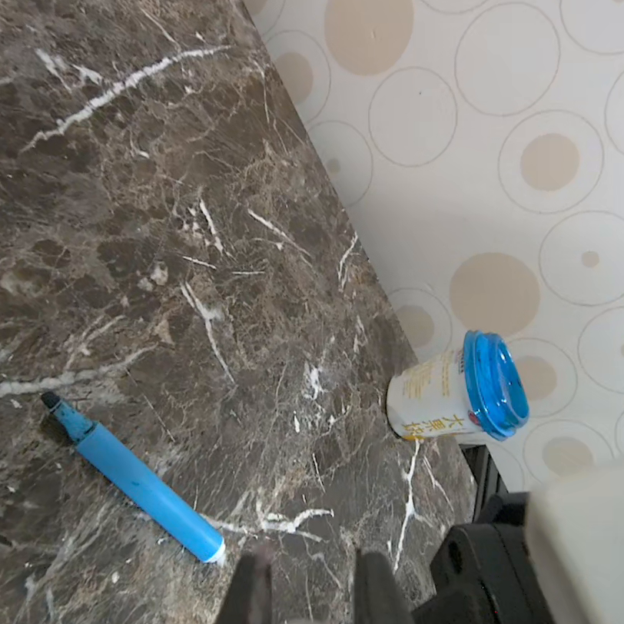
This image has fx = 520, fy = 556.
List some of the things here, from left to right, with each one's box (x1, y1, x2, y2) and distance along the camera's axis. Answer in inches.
1. blue marker: [41, 392, 225, 563], 9.5 in
2. white cup with blue lid: [387, 330, 529, 440], 17.5 in

